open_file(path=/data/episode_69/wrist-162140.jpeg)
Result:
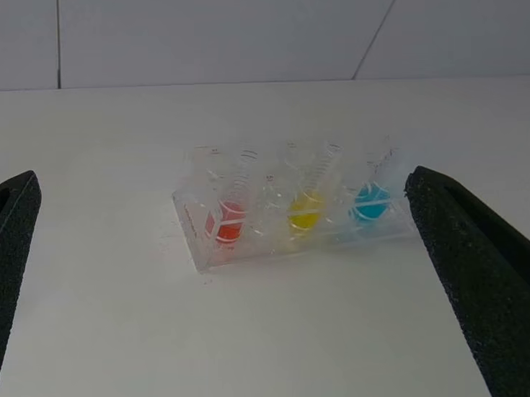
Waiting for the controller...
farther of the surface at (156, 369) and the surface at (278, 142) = the surface at (278, 142)
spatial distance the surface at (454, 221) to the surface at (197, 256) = 32.0 cm
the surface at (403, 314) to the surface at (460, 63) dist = 45.9 cm
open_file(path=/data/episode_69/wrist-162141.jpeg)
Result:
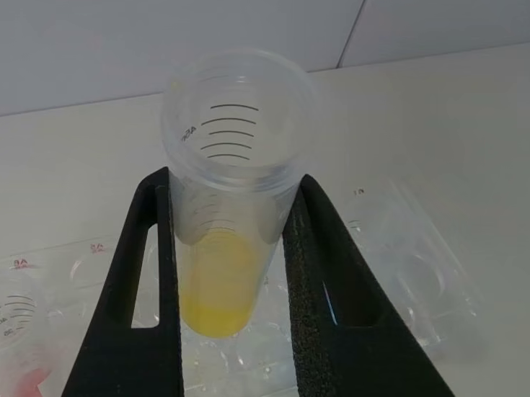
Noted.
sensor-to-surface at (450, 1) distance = 44.4 cm
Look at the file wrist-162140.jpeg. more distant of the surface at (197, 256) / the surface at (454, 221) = the surface at (197, 256)
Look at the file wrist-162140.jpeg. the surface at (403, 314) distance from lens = 44.1 cm
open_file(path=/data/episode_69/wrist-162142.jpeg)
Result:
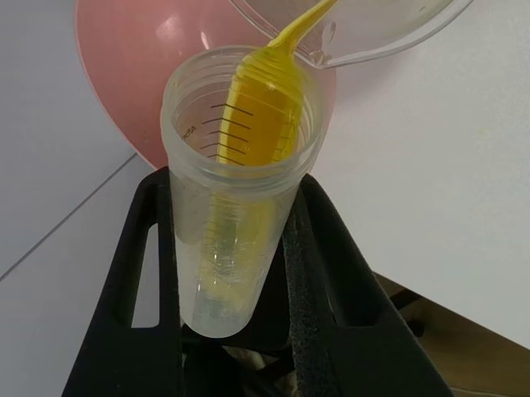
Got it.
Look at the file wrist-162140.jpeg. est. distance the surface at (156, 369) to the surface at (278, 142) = 29.8 cm
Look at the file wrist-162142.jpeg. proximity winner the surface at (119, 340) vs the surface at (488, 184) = the surface at (119, 340)
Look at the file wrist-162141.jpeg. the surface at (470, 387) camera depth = 30.5 cm
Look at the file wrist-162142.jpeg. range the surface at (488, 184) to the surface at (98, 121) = 28.6 cm
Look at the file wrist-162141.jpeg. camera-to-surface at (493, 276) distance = 35.9 cm
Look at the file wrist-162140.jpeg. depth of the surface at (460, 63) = 74.4 cm
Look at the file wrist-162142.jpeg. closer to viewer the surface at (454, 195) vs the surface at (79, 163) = the surface at (454, 195)
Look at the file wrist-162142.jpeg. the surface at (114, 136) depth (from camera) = 40.6 cm
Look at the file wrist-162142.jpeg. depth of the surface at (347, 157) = 31.5 cm
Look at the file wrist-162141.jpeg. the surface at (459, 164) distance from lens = 42.2 cm
